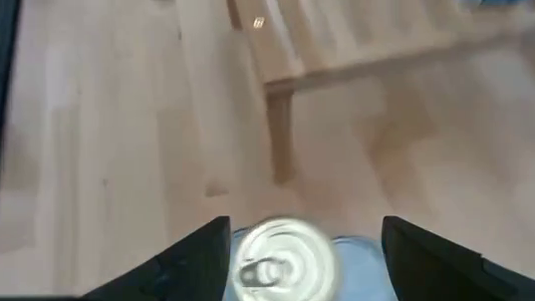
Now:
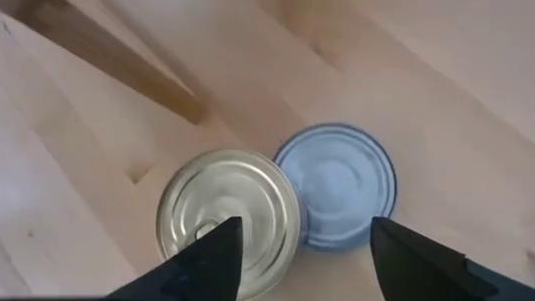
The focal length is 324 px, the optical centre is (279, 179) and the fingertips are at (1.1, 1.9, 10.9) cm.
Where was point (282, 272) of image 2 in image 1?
out of view
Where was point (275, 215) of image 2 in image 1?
[316, 280]
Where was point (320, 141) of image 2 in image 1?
[362, 249]
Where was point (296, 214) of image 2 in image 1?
[332, 288]
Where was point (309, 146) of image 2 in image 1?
[353, 248]
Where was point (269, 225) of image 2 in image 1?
[309, 285]
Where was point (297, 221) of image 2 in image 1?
[330, 293]
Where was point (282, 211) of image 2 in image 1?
[323, 280]
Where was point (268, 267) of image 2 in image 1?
out of view
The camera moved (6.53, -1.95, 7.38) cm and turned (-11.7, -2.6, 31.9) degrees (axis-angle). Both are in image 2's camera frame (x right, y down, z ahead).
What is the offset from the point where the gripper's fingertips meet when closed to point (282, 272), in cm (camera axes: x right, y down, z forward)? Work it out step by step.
Match in image 1: out of view, so can't triangulate
Depth by eye ≈ 17.0 cm
Right of the camera = (x − centre x) × depth ÷ focal length = (282 − 279) × 17.0 ÷ 324 = 0.2 cm
Down from the camera = (y − centre y) × depth ÷ focal length = (272 − 179) × 17.0 ÷ 324 = 4.9 cm
Offset = (right, down, depth) − fingertips = (0.2, 4.9, 17.0) − (1.1, 1.9, 10.9) = (-0.9, 3.0, 6.1) cm
Would closing now pinch that exact spot? no
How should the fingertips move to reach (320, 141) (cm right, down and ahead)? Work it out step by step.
Match in image 1: (362, 249)
Lens distortion: small
With the camera's turn undone = (362, 249) rotated by (11.7, 2.6, -31.9) degrees = (383, 127)
Parallax in x = 383 − 320 = 63 px
Pixels from centre = 383 − 279 = 104 px
Depth = (focal length × move right − pixels from centre × move ahead) ÷ parallax = (324 × 6.53 − 104 × 7.38) ÷ 63 = (2115.72 − 767.52) ÷ 63 = 1348.2 ÷ 63 = 21.4 cm
Right of the camera = (x − centre x) × depth ÷ focal length = (320 − 279) × 21.4 ÷ 324 = 2.7 cm
Down from the camera = (y − centre y) × depth ÷ focal length = (141 − 179) × 21.4 ÷ 324 = -2.5 cm
Offset = (right, down, depth) − fingertips = (2.7, -2.5, 21.4) − (1.1, 1.9, 10.9) = (1.6, -4.4, 10.5) cm
Would closing now pinch that exact spot? no
